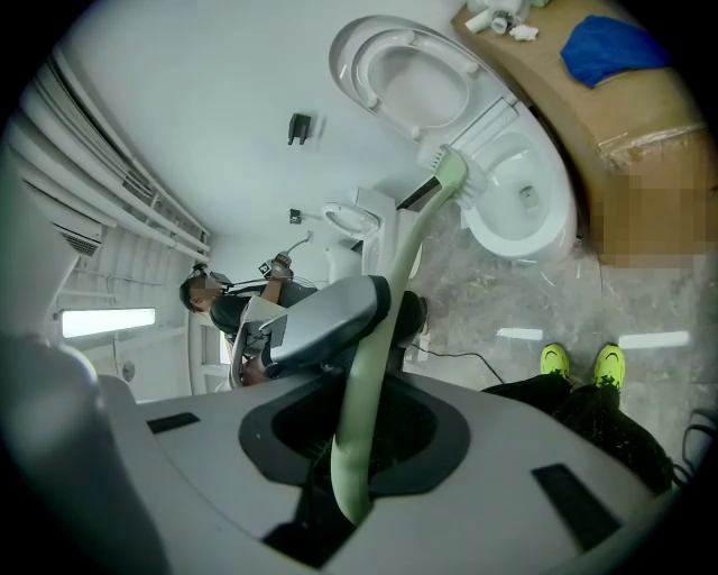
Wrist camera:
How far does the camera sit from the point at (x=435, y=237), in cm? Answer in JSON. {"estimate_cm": 128.0}
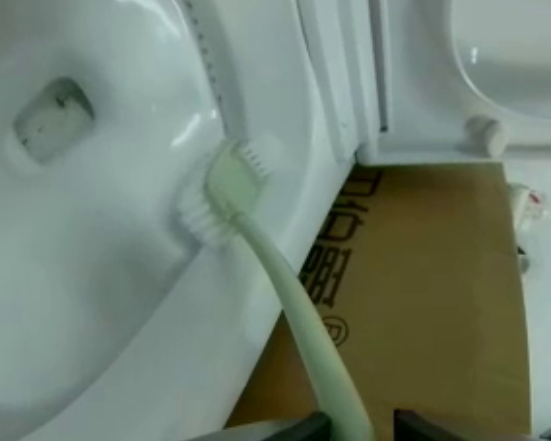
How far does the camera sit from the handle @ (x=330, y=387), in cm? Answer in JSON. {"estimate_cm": 9.7}
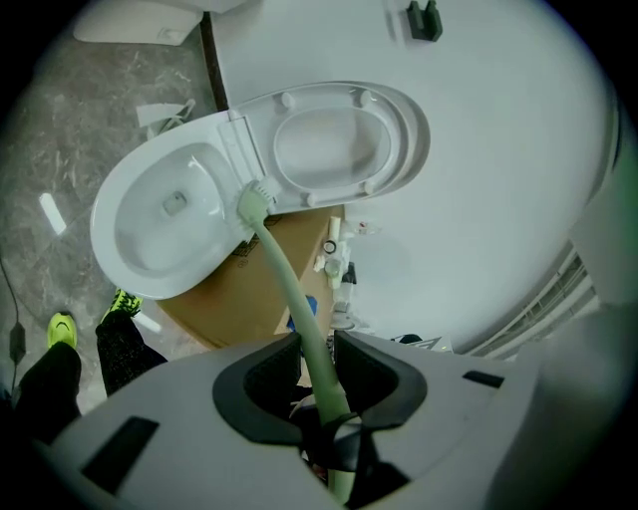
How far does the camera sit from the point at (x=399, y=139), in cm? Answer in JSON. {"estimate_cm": 33.8}
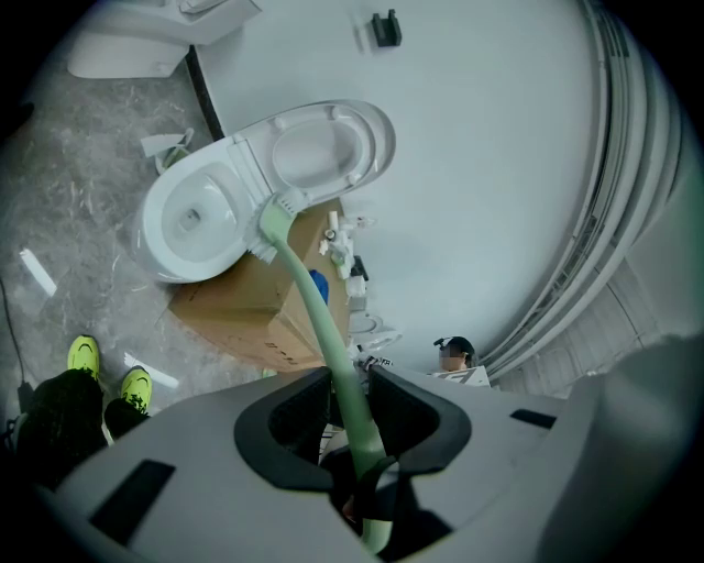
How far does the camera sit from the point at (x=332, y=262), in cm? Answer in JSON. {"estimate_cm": 81.2}
